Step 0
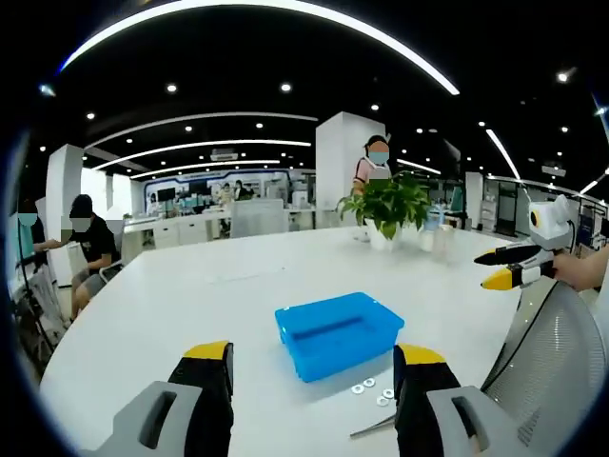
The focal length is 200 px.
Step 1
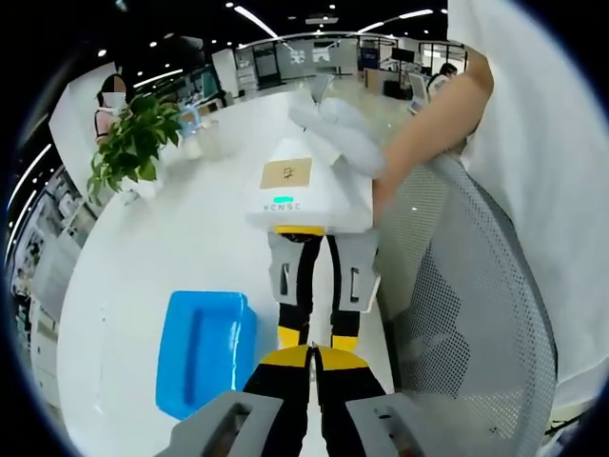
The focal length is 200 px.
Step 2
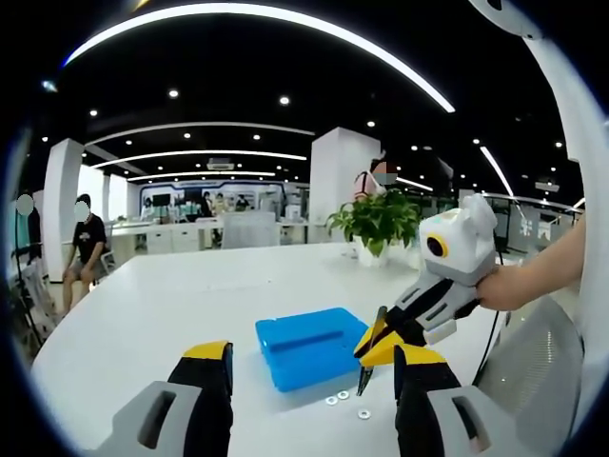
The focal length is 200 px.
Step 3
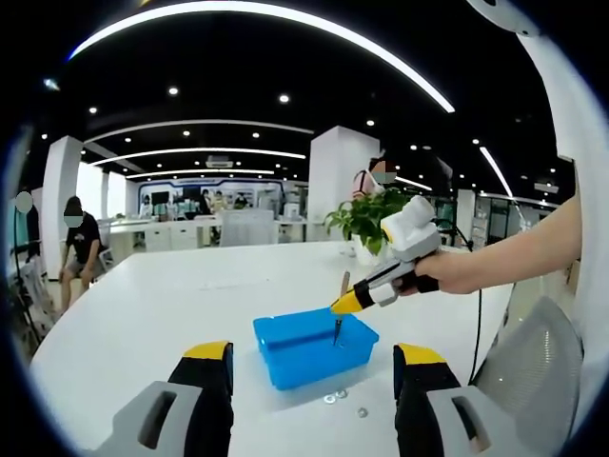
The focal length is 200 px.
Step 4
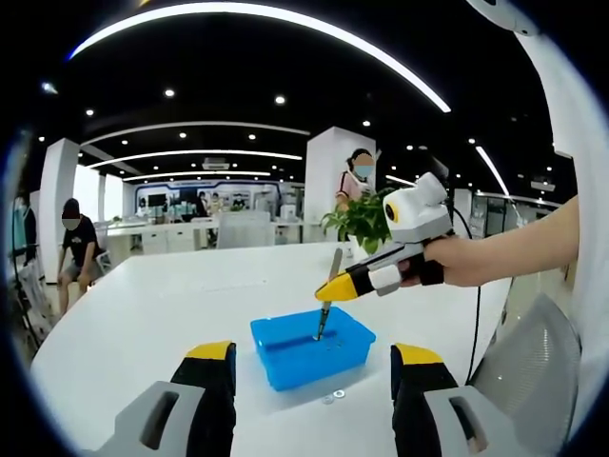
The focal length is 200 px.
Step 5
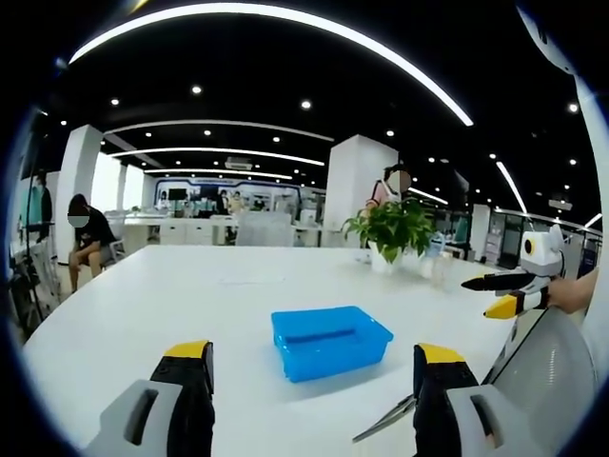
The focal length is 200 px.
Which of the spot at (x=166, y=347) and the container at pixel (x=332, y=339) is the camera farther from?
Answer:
container at pixel (x=332, y=339)
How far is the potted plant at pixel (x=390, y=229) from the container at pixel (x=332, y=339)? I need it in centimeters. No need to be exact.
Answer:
48
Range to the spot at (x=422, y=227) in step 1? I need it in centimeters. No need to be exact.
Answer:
24
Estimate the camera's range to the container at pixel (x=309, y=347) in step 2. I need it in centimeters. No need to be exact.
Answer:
32
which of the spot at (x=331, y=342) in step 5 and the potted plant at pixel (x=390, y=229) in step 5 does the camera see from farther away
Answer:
potted plant at pixel (x=390, y=229) in step 5
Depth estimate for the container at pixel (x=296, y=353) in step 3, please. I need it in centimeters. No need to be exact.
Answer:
30
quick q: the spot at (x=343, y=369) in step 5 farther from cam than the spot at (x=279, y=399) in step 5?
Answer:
Yes
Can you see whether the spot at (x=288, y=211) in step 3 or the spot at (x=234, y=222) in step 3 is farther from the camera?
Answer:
spot at (x=288, y=211) in step 3
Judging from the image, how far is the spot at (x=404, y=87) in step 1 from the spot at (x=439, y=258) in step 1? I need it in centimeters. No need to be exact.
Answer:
358
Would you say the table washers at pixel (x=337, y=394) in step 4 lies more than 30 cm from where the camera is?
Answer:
No
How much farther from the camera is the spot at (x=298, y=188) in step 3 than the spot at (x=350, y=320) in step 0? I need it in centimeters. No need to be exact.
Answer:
481
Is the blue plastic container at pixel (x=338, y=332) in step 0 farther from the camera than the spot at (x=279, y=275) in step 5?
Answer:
No
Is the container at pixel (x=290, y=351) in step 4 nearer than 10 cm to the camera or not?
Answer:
No
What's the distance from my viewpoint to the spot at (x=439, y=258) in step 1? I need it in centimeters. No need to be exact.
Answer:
22
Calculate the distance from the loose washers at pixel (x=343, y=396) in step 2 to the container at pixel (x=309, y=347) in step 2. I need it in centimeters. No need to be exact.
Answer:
12
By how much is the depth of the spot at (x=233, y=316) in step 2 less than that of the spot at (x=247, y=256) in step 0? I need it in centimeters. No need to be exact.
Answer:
35
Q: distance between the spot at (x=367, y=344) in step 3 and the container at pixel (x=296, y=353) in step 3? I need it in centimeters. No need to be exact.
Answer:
12
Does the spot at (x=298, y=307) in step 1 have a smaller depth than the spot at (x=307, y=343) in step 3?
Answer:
Yes
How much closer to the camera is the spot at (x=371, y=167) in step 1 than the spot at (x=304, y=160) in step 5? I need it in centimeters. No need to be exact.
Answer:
482
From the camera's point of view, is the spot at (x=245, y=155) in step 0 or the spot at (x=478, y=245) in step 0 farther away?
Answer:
spot at (x=245, y=155) in step 0
